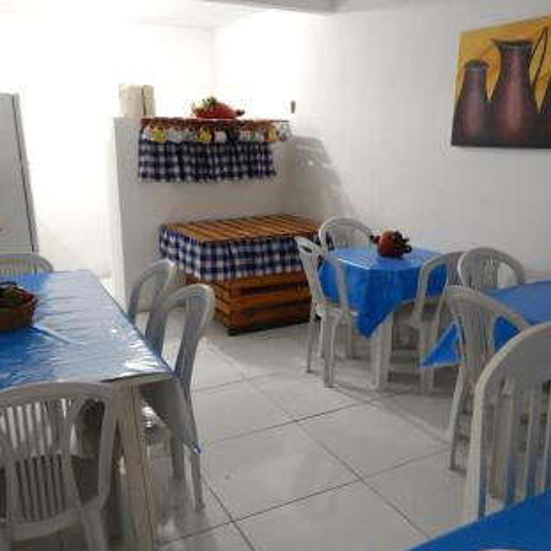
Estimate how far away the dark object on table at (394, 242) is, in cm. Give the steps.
Endpoints: (374, 244), (410, 244)
Actual size ≈ 21.1 cm
Apparent size = 410 - 374 = 36 px
Focal length ≈ 550 px
Depth = focal length × actual size / apparent size = 550 × 21.1 / 36 = 322.4 cm
